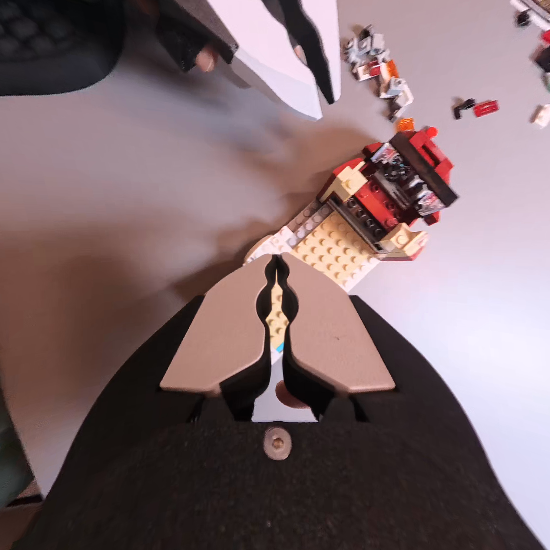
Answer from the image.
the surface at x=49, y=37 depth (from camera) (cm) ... 16
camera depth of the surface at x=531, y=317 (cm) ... 20
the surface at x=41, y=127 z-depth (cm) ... 18
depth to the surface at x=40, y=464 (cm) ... 19
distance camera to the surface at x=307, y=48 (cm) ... 13
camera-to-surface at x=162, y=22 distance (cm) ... 12
